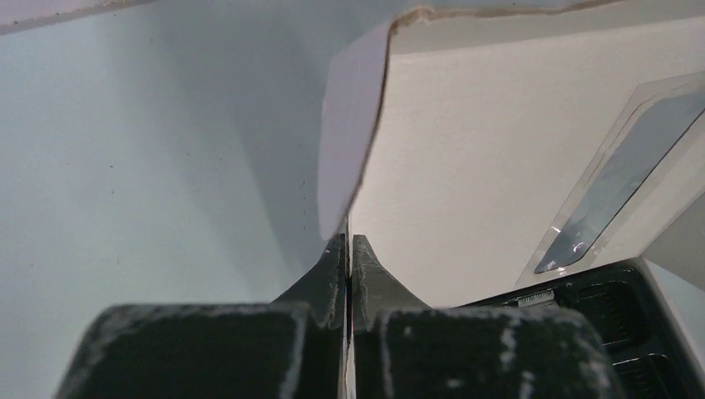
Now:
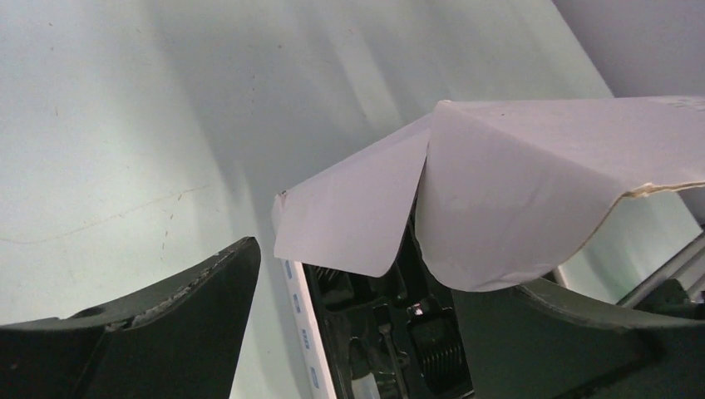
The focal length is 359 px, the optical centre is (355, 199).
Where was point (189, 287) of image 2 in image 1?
on the gripper
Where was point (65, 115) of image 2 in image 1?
[124, 264]
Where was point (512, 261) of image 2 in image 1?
moved
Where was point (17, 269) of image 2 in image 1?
out of view
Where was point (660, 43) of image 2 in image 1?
out of view
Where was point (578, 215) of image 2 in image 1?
moved
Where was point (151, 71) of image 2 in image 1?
[201, 198]
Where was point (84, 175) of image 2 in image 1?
hidden
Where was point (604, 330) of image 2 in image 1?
on the gripper
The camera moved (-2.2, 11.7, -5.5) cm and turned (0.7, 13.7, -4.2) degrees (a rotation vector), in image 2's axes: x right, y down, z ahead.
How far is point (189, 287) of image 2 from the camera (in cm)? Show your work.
Same point in image 1: it moves with the camera, so can't triangulate
Depth by eye: about 9.0 cm
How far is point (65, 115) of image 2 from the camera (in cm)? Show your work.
Same point in image 1: (124, 264)
Lens distortion: small
With the camera's turn undone = (124, 264) rotated by (-0.7, -13.7, 4.2) degrees = (-29, 259)
Shift in y = 259 - 115 = 144 px
Pixels from centre = 259 - 199 = 60 px
Depth = (focal length * move down - pixels from centre * move ahead) / shift = (359 * 11.7 - 60 * (-5.5)) / 144 = (4200.3 - (-330)) / 144 = 4530.3 / 144 = 31.5 cm
